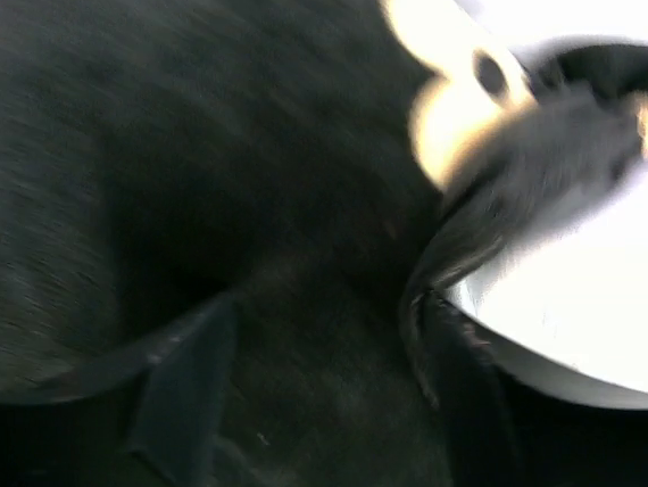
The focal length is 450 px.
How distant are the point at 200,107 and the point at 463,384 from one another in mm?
112

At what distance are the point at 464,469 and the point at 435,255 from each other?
6.1 centimetres

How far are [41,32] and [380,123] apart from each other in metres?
0.112

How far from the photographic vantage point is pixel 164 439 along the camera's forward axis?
87 mm

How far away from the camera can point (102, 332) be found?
13.0 centimetres

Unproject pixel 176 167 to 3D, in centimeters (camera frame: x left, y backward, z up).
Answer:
(4.6, -13.9, 2.4)

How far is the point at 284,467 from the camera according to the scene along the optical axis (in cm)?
13.5

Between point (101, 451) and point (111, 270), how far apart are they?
7.8 cm

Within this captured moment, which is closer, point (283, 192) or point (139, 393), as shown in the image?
point (139, 393)

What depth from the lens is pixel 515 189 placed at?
0.144 metres

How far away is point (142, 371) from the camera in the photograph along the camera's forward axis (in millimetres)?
81

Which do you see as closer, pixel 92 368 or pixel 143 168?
pixel 92 368

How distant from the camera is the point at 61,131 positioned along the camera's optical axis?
5.33 inches

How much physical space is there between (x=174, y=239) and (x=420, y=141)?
0.087m

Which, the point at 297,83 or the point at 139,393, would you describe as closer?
the point at 139,393

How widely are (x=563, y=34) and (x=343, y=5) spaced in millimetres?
215

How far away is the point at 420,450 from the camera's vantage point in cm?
14.4

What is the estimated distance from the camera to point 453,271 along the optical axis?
0.137 meters

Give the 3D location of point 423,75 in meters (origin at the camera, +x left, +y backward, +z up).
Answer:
(-0.035, -0.156, 0.059)

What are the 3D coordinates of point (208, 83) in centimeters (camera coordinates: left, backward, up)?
(3.8, -14.4, 5.2)

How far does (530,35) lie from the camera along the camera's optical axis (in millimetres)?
291
